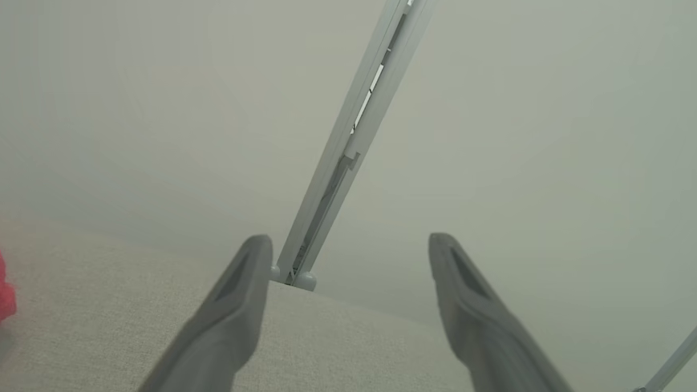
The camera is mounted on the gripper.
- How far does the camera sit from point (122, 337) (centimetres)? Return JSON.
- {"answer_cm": 28.5}
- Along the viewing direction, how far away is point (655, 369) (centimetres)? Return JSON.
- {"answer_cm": 99.6}
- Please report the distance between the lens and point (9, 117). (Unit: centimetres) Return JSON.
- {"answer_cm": 59.8}
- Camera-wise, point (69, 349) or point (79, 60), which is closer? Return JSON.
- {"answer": "point (69, 349)"}
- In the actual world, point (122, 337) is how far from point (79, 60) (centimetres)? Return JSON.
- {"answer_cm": 48.8}
